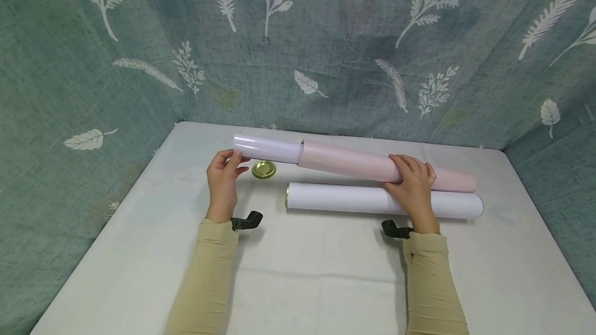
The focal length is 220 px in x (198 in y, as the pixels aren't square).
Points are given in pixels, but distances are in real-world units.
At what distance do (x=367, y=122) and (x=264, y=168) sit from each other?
32.9 centimetres

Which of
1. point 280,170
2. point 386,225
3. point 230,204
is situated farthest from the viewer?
point 280,170

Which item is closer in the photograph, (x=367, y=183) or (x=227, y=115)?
(x=367, y=183)

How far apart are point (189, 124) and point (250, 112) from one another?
203 millimetres

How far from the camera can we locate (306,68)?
546 millimetres

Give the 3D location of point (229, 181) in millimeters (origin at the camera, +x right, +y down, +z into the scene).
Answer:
(-151, 30, 426)

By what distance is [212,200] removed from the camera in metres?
0.42

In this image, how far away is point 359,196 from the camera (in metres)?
0.50

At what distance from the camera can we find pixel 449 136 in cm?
65.7

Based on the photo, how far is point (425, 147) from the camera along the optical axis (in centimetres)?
68.2

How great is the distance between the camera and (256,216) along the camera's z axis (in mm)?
444

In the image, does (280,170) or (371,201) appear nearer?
(371,201)

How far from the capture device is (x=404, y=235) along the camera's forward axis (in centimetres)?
44.8

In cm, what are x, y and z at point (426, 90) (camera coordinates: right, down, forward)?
(29.9, -21.5, 57.3)

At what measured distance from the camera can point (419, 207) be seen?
438 mm

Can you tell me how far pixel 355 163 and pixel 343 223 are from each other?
162 millimetres

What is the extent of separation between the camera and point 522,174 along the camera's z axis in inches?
23.97

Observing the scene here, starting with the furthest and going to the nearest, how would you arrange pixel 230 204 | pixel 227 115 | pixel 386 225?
pixel 227 115 → pixel 386 225 → pixel 230 204

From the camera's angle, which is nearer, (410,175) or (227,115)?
(410,175)

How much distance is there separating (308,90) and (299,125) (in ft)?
0.40

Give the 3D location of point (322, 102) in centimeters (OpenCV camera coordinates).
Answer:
(3.7, -19.3, 60.7)

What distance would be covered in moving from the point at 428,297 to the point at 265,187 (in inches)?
16.05

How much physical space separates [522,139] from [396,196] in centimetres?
48.8
